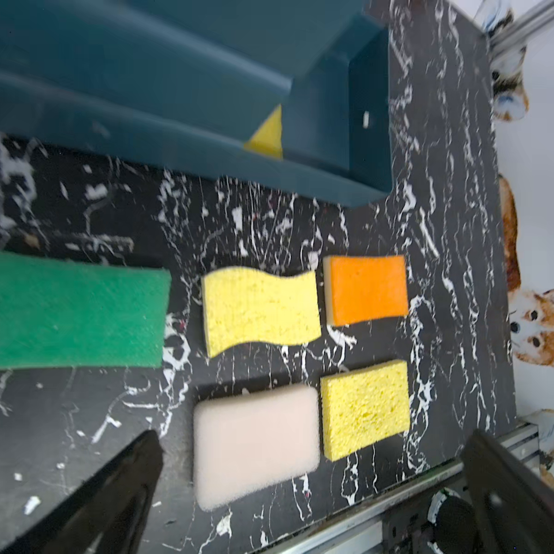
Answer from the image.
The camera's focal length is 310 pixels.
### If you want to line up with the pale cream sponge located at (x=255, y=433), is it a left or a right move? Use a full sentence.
Horizontally, the pale cream sponge located at (x=255, y=433) is offset from the gripper to the left.

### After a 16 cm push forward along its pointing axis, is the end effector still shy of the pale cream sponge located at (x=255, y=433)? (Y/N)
N

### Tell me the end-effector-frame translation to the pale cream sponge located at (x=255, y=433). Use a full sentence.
In the end effector's own frame, reaching the pale cream sponge located at (x=255, y=433) takes a move of 5.1 cm left, 14.9 cm down and 11.6 cm forward.

